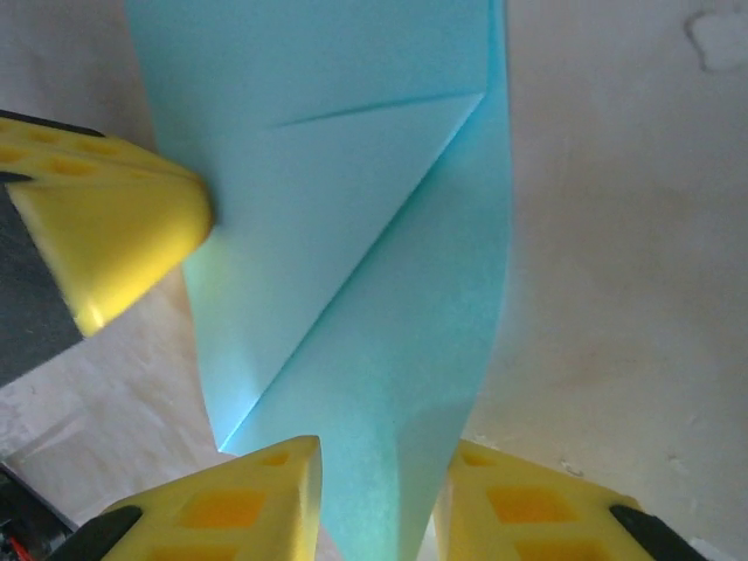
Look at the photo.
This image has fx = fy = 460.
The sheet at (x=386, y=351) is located two centimetres from the end effector's fingertips.
